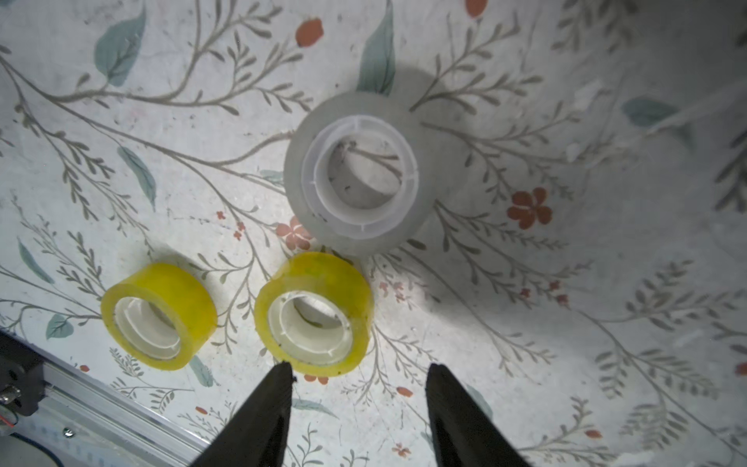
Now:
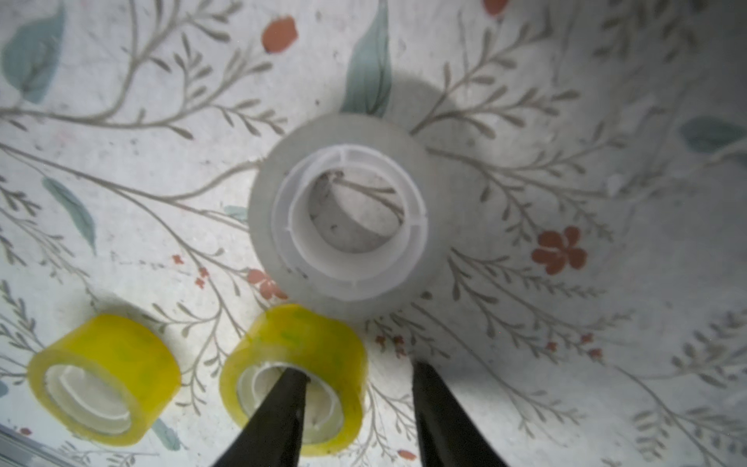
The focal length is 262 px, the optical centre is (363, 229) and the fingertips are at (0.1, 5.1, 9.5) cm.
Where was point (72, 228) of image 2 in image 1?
[137, 188]
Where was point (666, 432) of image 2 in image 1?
[624, 371]
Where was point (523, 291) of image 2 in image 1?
[500, 243]
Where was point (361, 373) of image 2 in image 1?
[368, 309]
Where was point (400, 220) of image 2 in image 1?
[400, 182]
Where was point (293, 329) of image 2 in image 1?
[313, 268]
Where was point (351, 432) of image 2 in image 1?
[358, 355]
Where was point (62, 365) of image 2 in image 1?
[129, 298]
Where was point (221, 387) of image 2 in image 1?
[254, 319]
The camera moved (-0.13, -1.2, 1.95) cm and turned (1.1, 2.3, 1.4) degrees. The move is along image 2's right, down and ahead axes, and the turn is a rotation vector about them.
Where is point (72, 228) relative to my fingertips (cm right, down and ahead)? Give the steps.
Same point in image 1: (137, 188)
Lens distortion: small
Without the rotation = (137, 188) rotated by (-1.1, -2.3, -1.4) degrees = (118, 198)
Disparity in x = 118 - 72 = 46 px
Pixels from centre = 118 - 363 = -245 px
Depth = (focal length × move right - pixels from centre × move ahead) / disparity = (262 × (-0.13) - (-245) × 1.95) / 46 = (-34.06 - (-477.75)) / 46 = 443.69 / 46 = 9.6 cm
Right of the camera = (x - centre x) × depth / focal length = (72 - 363) × 9.6 / 262 = -10.7 cm
Down from the camera = (y - centre y) × depth / focal length = (228 - 229) × 9.6 / 262 = 0.0 cm
Offset = (right, down, depth) - fingertips = (-10.7, 0.0, 9.6) - (0.1, 5.1, 9.5) = (-10.8, -5.1, 0.1) cm
Would closing now pinch that exact spot? no
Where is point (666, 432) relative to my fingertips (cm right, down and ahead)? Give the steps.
Same point in image 1: (624, 371)
Lens distortion: small
Without the rotation = (624, 371) rotated by (-1.1, -2.3, -1.4) degrees = (610, 366)
Disparity in y = 366 - 432 = -66 px
Pixels from centre = 366 - 229 = 137 px
Depth = (focal length × move down - pixels from centre × move ahead) / disparity = (262 × (-1.2) - 137 × 1.95) / (-66) = (-314.4 - 267.15) / (-66) = -581.55 / (-66) = 8.8 cm
Right of the camera ≈ 10.2 cm
Down from the camera ≈ 6.4 cm
Offset = (right, down, depth) - fingertips = (10.2, 6.4, 8.8) - (0.1, 5.1, 9.5) = (10.1, 1.3, -0.7) cm
Would closing now pinch that exact spot? no
